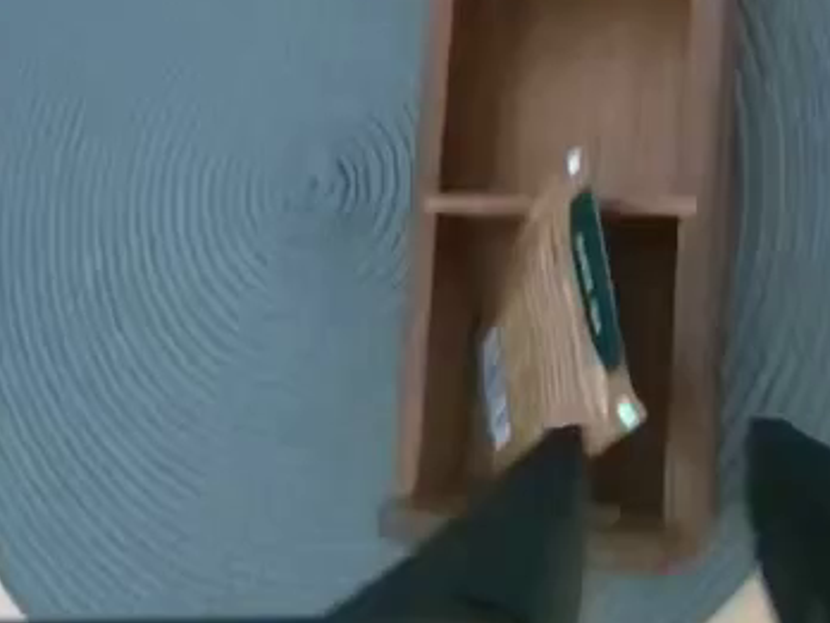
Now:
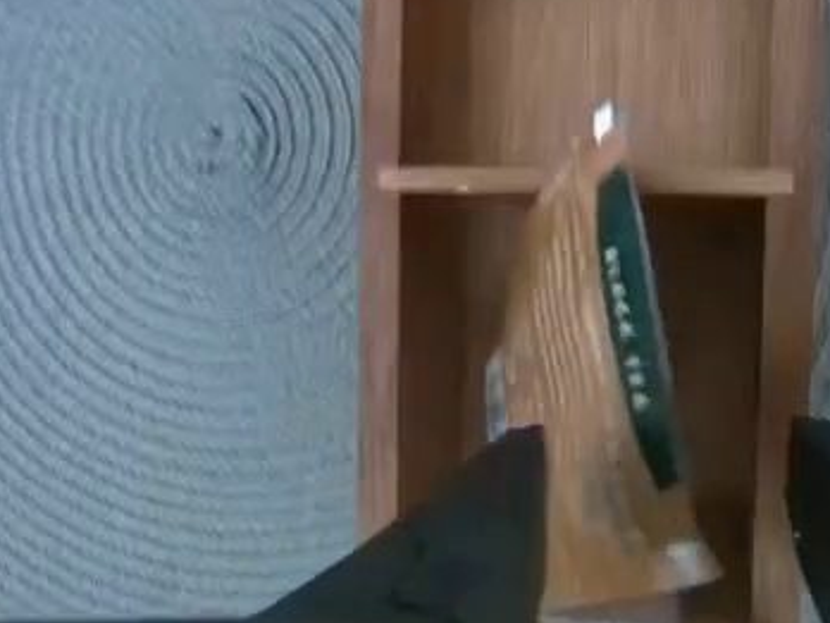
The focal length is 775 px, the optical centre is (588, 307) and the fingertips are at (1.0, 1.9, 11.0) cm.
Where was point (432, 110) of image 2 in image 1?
[465, 156]
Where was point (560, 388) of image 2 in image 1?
[541, 343]
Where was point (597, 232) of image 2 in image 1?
[569, 239]
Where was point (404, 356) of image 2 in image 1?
[433, 327]
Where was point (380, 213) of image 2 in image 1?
[422, 230]
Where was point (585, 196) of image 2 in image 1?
[561, 213]
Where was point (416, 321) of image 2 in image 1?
[442, 311]
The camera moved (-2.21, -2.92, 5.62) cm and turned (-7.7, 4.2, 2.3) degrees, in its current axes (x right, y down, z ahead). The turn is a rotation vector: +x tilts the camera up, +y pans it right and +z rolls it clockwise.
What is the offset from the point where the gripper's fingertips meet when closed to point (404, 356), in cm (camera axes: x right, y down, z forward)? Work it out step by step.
In image 1: (433, 327)
Lens distortion: small
With the camera's turn undone = (433, 327) rotated by (7.7, -4.2, -2.3) degrees = (371, 229)
Shift in y = 229 - 356 = -127 px
Pixels from centre = 229 - 307 = -78 px
Depth = (focal length * move down - pixels from centre * move ahead) / shift = (775 * (-2.92) - (-78) * 5.62) / (-127) = (-2263 - (-438.36)) / (-127) = -1824.64 / (-127) = 14.4 cm
Right of the camera = (x - centre x) * depth / focal length = (404 - 588) * 14.4 / 775 = -3.4 cm
Down from the camera = (y - centre y) * depth / focal length = (356 - 307) * 14.4 / 775 = 0.9 cm
Offset = (right, down, depth) - fingertips = (-3.4, 0.9, 14.4) - (1.0, 1.9, 11.0) = (-4.4, -1.0, 3.4) cm
If I closed now, would that point be between the fingertips? no
